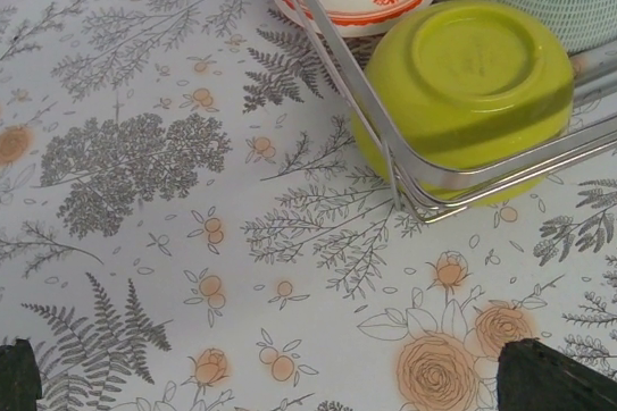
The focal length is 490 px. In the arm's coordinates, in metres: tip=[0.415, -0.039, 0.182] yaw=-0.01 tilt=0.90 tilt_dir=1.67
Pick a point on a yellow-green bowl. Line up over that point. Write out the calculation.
Yellow-green bowl: pixel (468, 73)
Spot straight below the gripper: (311, 407)
Offset right in the picture ≈ 0.084 m
Offset up in the picture ≈ 0.138 m
Picture right, in the arm's axes = (cos(yaw), sin(yaw)) = (cos(-0.01), sin(-0.01)) = (1.000, -0.010)
Picture up, in the arm's axes = (-sin(yaw), cos(yaw)) = (0.010, 1.000)
Move = offset right × picture right + offset up × picture up = 0.084 × (1.000, -0.010) + 0.138 × (0.010, 1.000) = (0.085, 0.137) m
Goal = tip + move = (0.415, -0.039) + (0.085, 0.137) = (0.500, 0.098) m
Length of the move = √(0.085² + 0.137²) = 0.161 m
Lined up before moving (within 0.02 m)? 0.161 ≥ 0.02, so no
